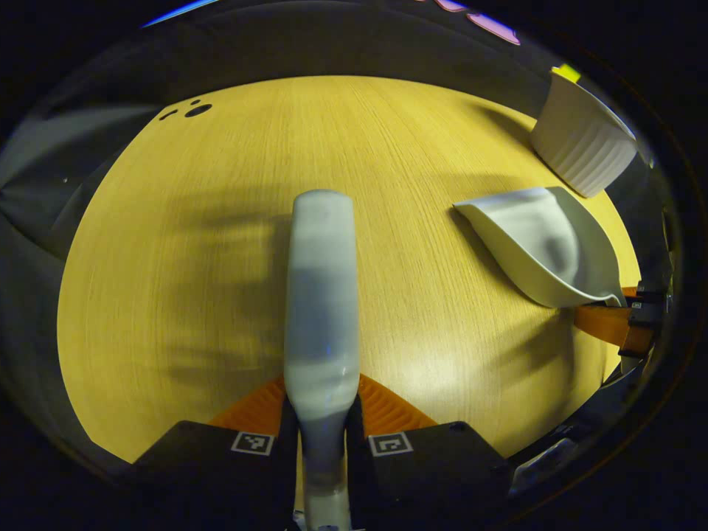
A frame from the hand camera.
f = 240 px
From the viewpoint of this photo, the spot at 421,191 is 21.7 centimeters away.
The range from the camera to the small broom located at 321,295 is 11.8 centimeters.
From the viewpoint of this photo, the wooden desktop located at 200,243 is 17.1 centimeters away.
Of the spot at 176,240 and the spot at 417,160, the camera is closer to the spot at 176,240.
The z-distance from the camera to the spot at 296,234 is 13.2 centimeters.
